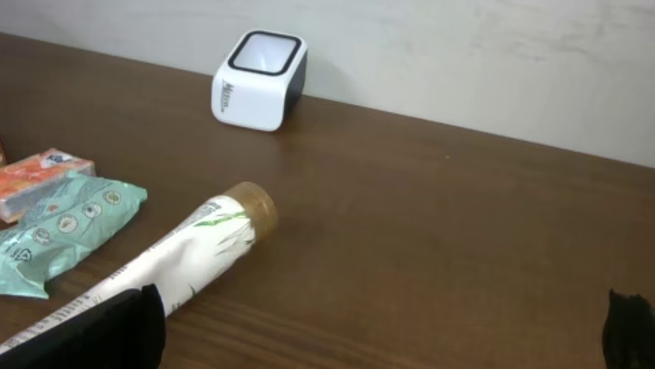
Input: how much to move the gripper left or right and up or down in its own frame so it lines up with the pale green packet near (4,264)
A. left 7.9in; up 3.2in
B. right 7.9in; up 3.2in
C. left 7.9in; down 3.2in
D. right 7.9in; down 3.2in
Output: C.
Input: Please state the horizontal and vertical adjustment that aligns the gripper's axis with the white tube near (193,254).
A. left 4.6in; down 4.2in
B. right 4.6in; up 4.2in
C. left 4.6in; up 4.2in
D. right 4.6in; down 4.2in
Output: A.
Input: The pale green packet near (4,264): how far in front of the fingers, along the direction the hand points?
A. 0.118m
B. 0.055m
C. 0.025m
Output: A.
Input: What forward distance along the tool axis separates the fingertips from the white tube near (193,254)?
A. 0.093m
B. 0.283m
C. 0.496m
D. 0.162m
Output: D.
